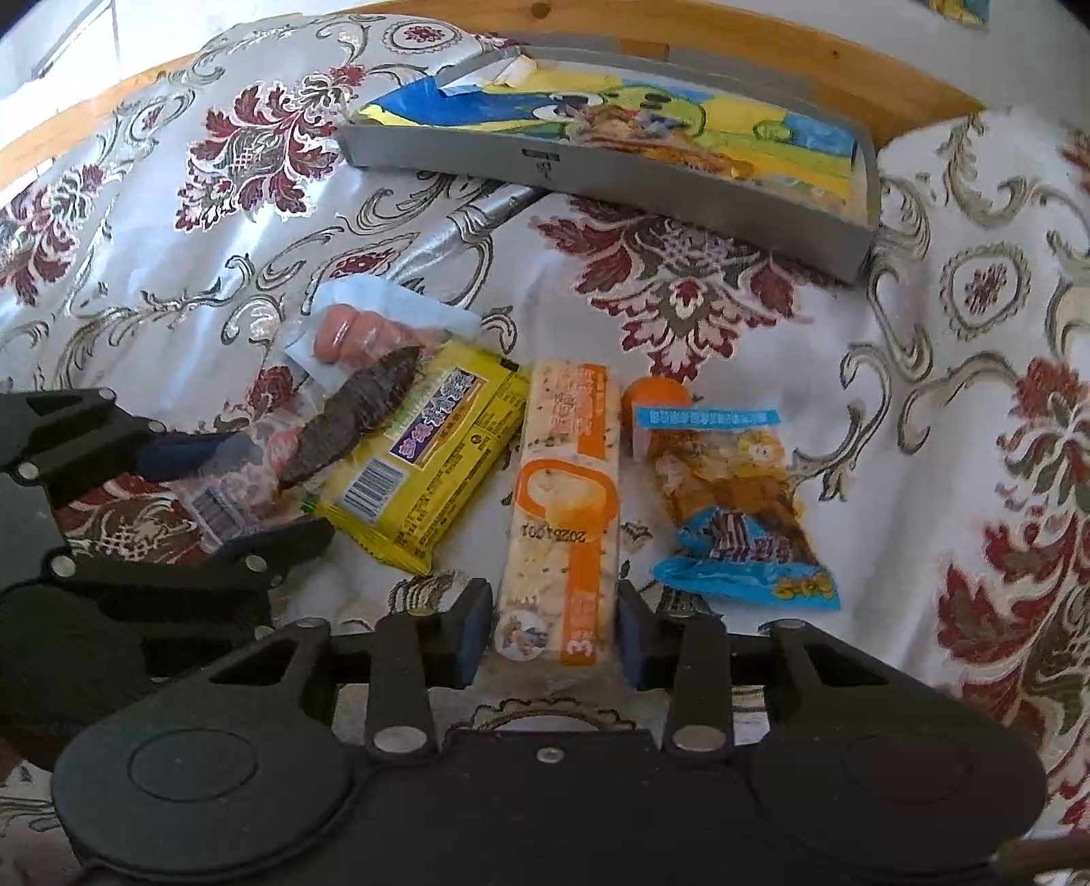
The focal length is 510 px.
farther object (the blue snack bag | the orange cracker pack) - the blue snack bag
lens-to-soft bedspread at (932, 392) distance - 19.4 cm
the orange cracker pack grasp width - 3.0 cm
